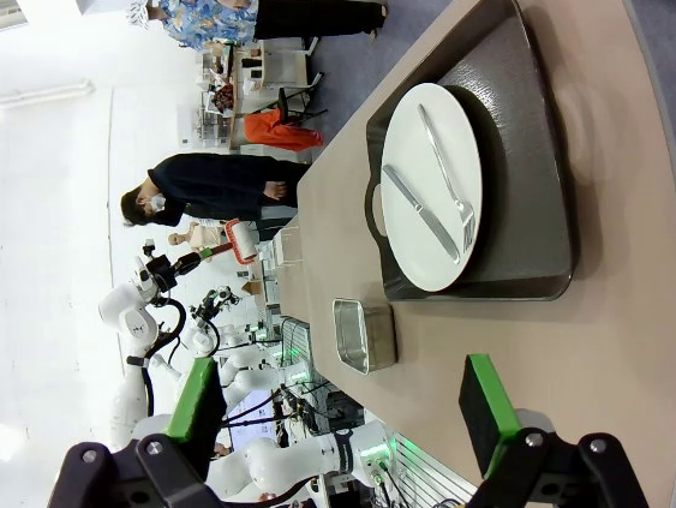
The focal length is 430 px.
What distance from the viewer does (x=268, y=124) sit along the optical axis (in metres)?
4.08

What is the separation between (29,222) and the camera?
368.7 cm

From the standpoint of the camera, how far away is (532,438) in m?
0.09

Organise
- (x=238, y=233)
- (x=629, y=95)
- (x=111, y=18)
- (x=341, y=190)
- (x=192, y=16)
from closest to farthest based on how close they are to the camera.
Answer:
1. (x=629, y=95)
2. (x=341, y=190)
3. (x=238, y=233)
4. (x=192, y=16)
5. (x=111, y=18)

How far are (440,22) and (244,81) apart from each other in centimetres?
373.1

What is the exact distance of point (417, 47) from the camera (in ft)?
1.83

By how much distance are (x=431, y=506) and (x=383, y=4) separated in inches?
110.92

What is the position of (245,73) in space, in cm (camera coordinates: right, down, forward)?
(-88.0, -169.6, 379.7)

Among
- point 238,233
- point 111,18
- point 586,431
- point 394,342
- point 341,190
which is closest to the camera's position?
point 586,431

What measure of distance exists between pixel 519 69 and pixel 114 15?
4.47m

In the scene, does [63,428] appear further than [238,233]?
Yes

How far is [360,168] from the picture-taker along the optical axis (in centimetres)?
80.6

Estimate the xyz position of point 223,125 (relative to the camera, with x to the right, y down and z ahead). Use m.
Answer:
(-1.259, -1.409, 4.525)

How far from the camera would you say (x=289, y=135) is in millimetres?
4100

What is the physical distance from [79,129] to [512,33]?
4757 millimetres

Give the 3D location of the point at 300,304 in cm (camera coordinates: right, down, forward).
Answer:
(-20.3, 27.5, 235.1)

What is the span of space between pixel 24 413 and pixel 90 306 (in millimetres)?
1432

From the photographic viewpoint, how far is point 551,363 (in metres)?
0.36

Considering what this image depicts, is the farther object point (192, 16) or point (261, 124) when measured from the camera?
point (261, 124)

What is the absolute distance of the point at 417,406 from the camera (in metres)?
0.65

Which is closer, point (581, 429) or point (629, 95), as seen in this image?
point (629, 95)

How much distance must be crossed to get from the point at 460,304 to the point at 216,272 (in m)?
4.38

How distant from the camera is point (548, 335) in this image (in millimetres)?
368
